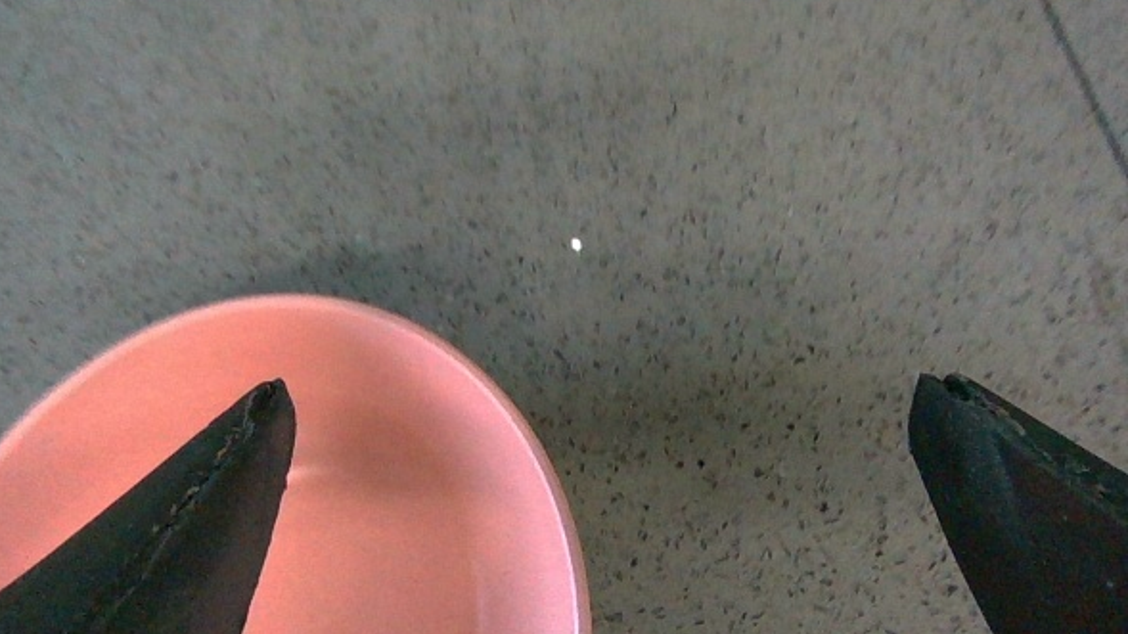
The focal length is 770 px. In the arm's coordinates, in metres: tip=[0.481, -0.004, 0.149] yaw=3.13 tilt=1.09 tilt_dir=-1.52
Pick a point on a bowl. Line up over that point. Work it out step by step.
Bowl: pixel (422, 525)
Going straight down, the gripper lands at: (594, 547)
Error right in the image ≈ -0.044 m
Error up in the image ≈ 0.005 m
Image right, in the arm's axes = (cos(yaw), sin(yaw)) = (cos(3.13), sin(3.13)) = (-1.000, 0.012)
Image up, in the arm's axes = (-sin(yaw), cos(yaw)) = (-0.012, -1.000)
Move = error right × image right + error up × image up = -0.044 × (-1.000, 0.012) + 0.005 × (-0.012, -1.000) = (0.044, -0.006) m
Target = tip + move = (0.481, -0.004) + (0.044, -0.006) = (0.525, -0.010) m
Distance to move = √(0.044² + (-0.006)²) = 0.044 m
Lined up already (within 0.02 m)? 0.044 ≥ 0.02, so no
